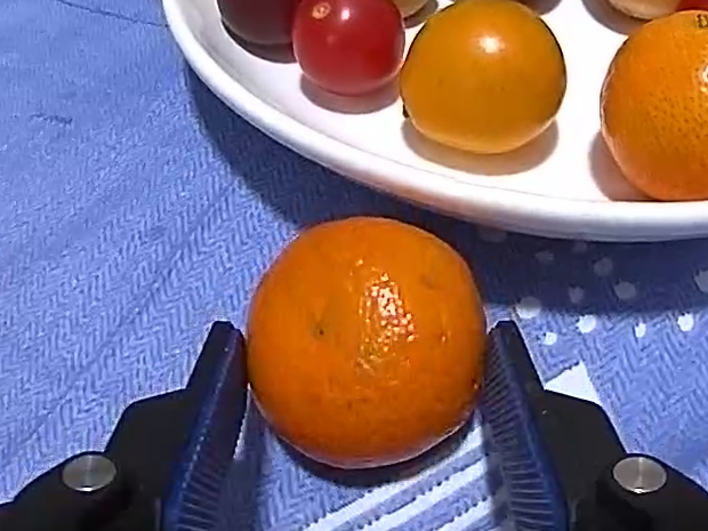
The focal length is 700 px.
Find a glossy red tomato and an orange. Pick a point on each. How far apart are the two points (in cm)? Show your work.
Glossy red tomato: at (347, 25), depth ≈ 17.3 cm
Orange: at (365, 320), depth ≈ 11.1 cm
Offset across the image ≈ 6.0 cm
Depth offset = 17.3 - 11.1 = 6.2 cm
Distance = sqrt(offset across the image^2 + depth offset^2) = sqrt(6.0^2 + 6.2^2) = 8.6 cm
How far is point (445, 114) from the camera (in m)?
0.16
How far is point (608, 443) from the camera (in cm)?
8.4
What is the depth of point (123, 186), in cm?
19.0
